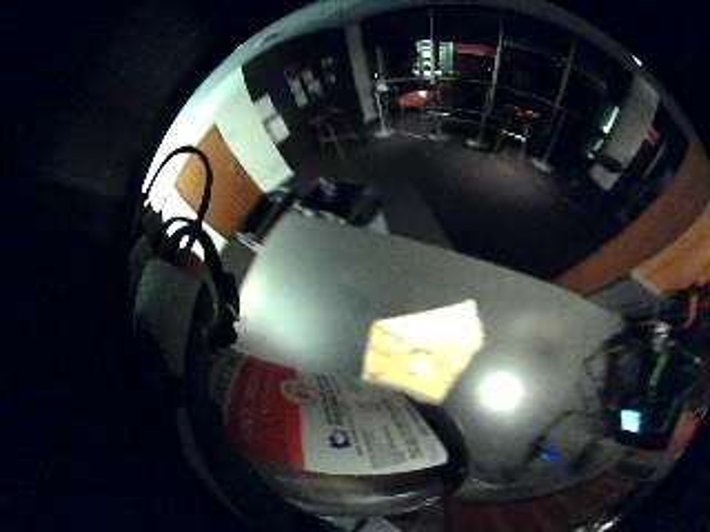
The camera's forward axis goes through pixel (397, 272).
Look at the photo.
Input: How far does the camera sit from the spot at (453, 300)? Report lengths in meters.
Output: 0.414 meters
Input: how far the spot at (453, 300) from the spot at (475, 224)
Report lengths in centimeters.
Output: 130.7 centimeters
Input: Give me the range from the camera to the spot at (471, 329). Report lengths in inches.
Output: 14.2 inches
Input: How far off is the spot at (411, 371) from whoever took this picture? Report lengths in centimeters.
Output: 34.7 centimeters
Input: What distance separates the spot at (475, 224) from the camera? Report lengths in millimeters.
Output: 1458 millimeters
